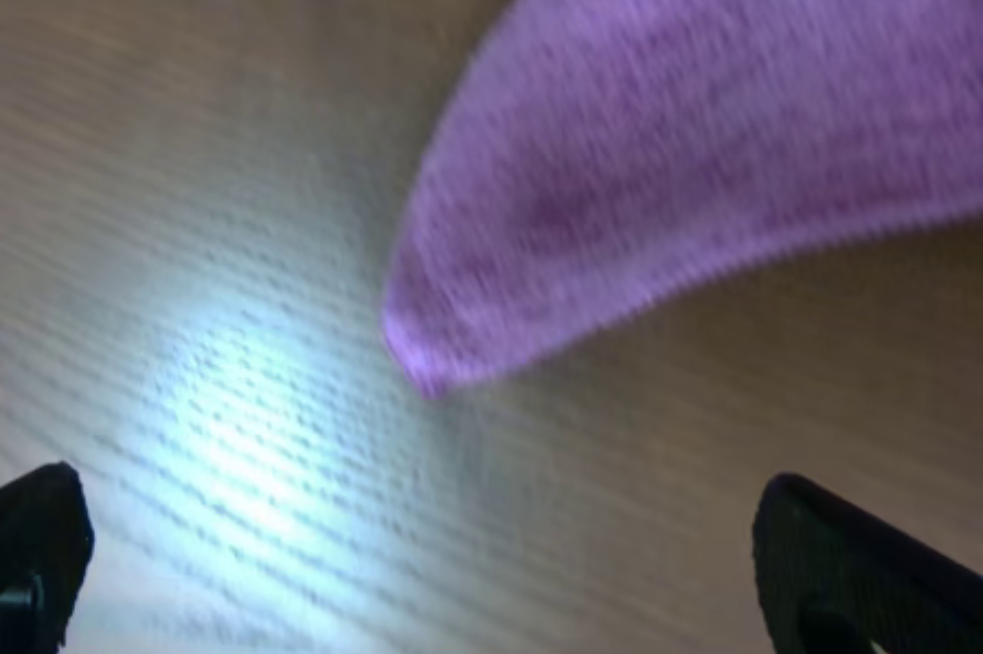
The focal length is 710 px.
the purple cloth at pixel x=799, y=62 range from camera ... 12.9 cm
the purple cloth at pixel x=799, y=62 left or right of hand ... right
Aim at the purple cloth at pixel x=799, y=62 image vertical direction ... up
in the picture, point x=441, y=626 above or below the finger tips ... below
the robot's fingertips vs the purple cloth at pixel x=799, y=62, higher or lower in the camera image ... lower
